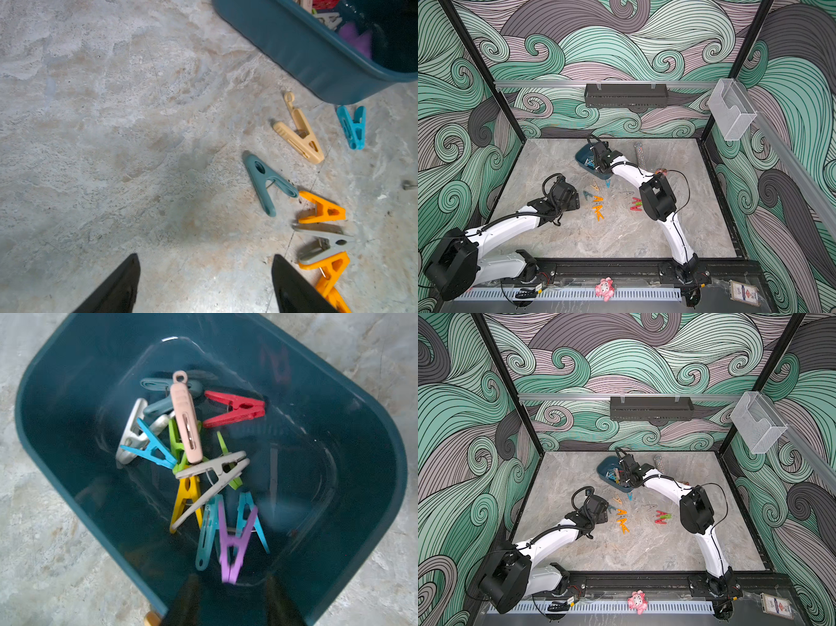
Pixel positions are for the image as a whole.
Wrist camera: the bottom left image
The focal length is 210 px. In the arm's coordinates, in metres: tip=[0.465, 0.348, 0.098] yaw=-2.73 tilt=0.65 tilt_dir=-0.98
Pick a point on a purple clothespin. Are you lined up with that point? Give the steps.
Purple clothespin: pixel (232, 541)
Spot straight below the gripper: (237, 555)
Error right in the picture ≈ -0.003 m
Error up in the picture ≈ 0.010 m
Picture right, in the arm's axes = (cos(yaw), sin(yaw)) = (cos(-2.73), sin(-2.73)) = (-0.916, -0.400)
Picture up, in the arm's axes = (-sin(yaw), cos(yaw)) = (0.400, -0.916)
Move = error right · picture right + error up · picture up = -0.003 · (-0.916, -0.400) + 0.010 · (0.400, -0.916) = (0.007, -0.008) m
New position = tip + move = (0.465, 0.348) + (0.007, -0.008) = (0.472, 0.340) m
Length of the move = √(0.007² + (-0.008)²) = 0.011 m
Lined up (within 0.02 m)? 0.011 < 0.02, so yes
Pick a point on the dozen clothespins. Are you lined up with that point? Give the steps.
Dozen clothespins: pixel (184, 424)
Spot straight below the gripper: (237, 555)
Error right in the picture ≈ -0.041 m
Error up in the picture ≈ 0.095 m
Picture right, in the arm's axes = (cos(yaw), sin(yaw)) = (cos(-2.73), sin(-2.73)) = (-0.916, -0.400)
Picture up, in the arm's axes = (-sin(yaw), cos(yaw)) = (0.400, -0.916)
Move = error right · picture right + error up · picture up = -0.041 · (-0.916, -0.400) + 0.095 · (0.400, -0.916) = (0.076, -0.071) m
New position = tip + move = (0.465, 0.348) + (0.076, -0.071) = (0.541, 0.277) m
Length of the move = √(0.076² + (-0.071)²) = 0.104 m
Lined up (within 0.02 m)? 0.104 ≥ 0.02, so no
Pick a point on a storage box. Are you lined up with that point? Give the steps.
Storage box: pixel (62, 392)
Spot straight below the gripper: (237, 555)
Error right in the picture ≈ -0.151 m
Error up in the picture ≈ 0.125 m
Picture right, in the arm's axes = (cos(yaw), sin(yaw)) = (cos(-2.73), sin(-2.73)) = (-0.916, -0.400)
Picture up, in the arm's axes = (-sin(yaw), cos(yaw)) = (0.400, -0.916)
Move = error right · picture right + error up · picture up = -0.151 · (-0.916, -0.400) + 0.125 · (0.400, -0.916) = (0.188, -0.054) m
New position = tip + move = (0.465, 0.348) + (0.188, -0.054) = (0.653, 0.294) m
Length of the move = √(0.188² + (-0.054)²) = 0.196 m
Lined up (within 0.02 m)? 0.196 ≥ 0.02, so no
